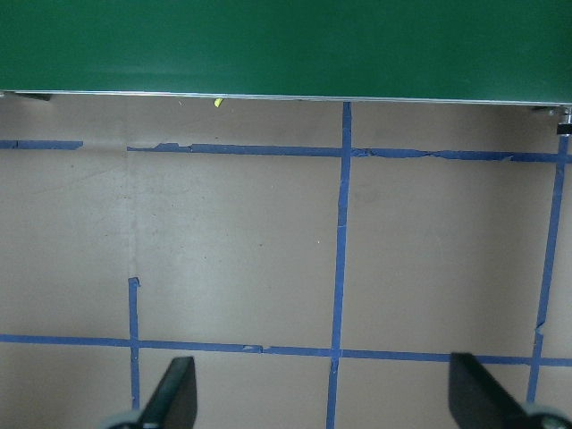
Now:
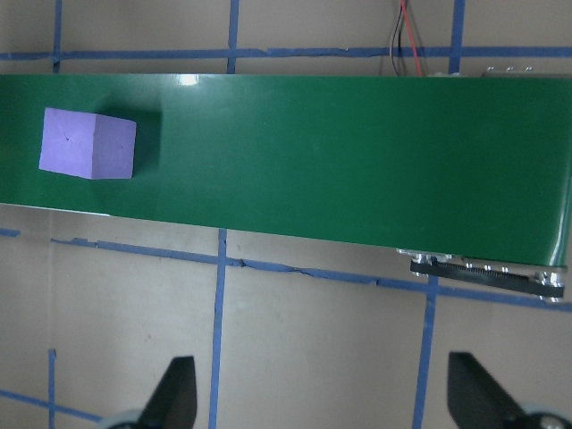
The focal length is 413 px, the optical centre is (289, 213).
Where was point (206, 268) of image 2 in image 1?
[327, 162]
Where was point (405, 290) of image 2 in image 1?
[535, 163]
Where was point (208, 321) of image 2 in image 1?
[330, 218]
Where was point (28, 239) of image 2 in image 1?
[94, 149]
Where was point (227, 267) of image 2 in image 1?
[352, 159]
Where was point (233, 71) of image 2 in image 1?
out of view
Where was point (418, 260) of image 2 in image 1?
[568, 120]
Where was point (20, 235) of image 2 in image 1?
[82, 147]
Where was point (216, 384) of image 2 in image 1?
[341, 284]
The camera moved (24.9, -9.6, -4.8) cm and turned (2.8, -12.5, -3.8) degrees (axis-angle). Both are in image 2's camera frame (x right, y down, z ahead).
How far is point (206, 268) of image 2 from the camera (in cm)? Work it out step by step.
Same point in image 1: (327, 162)
Lens distortion: small
Without the rotation = (327, 162) rotated by (-2.8, 12.5, 3.8) degrees = (424, 186)
Shift in x = 424 - 206 = 218 px
Pixels from centre = 424 - 289 = 135 px
Depth = (focal length * move right - pixels from centre * move ahead) / shift = (413 * 24.9 - 135 * (-4.8)) / 218 = (10283.7 - (-648)) / 218 = 10931.7 / 218 = 50.1 cm
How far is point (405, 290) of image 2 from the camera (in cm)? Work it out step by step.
Same point in image 1: (535, 163)
Lens distortion: small
Without the rotation = (535, 163) rotated by (-2.8, 12.5, 3.8) degrees = (679, 199)
Shift in x = 679 - 405 = 274 px
Pixels from centre = 679 - 289 = 390 px
Depth = (focal length * move right - pixels from centre * move ahead) / shift = (413 * 24.9 - 390 * (-4.8)) / 274 = (10283.7 - (-1872)) / 274 = 12155.7 / 274 = 44.4 cm
